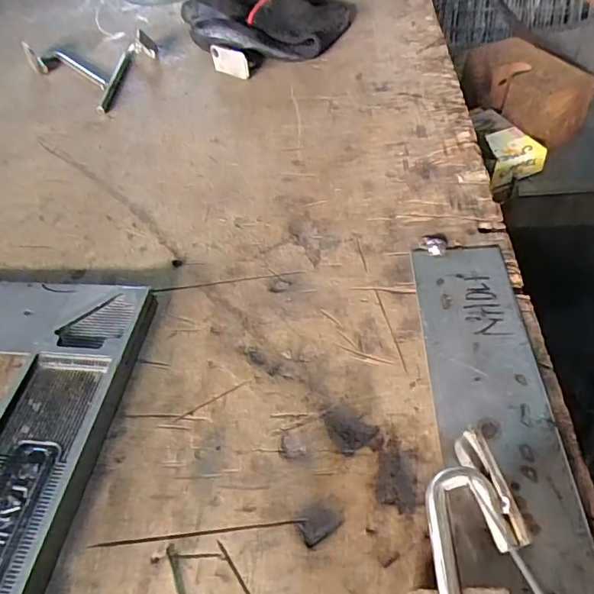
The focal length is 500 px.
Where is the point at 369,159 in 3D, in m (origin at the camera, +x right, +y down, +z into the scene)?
(0.046, -0.087, 0.315)

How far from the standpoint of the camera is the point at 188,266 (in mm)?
271

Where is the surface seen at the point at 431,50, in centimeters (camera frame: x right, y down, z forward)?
(10.6, -19.4, 39.4)

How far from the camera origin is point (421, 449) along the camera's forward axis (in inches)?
7.68

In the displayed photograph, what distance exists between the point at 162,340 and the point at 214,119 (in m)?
0.19

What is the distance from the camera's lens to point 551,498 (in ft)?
0.58

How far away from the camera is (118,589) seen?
17.3cm

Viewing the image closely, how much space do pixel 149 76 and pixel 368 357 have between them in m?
0.32

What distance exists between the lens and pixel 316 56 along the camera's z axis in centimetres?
40.0

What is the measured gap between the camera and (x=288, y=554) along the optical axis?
175 millimetres

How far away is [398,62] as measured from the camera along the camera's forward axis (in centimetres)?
38.7

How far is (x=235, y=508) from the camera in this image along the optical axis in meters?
0.19

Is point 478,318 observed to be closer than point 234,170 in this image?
Yes

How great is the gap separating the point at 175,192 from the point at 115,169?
0.176 ft

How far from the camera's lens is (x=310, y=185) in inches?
12.01

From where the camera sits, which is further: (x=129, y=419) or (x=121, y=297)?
(x=121, y=297)

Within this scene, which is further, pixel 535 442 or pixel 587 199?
pixel 587 199

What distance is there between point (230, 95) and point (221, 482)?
29.6 centimetres

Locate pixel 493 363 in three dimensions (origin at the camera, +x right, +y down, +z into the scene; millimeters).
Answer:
(84, 28, 214)

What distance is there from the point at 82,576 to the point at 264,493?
0.07 m

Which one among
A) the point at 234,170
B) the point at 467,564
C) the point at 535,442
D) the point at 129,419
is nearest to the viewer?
the point at 467,564

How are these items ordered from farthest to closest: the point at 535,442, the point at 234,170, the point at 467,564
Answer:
1. the point at 234,170
2. the point at 535,442
3. the point at 467,564

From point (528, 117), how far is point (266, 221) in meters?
0.31
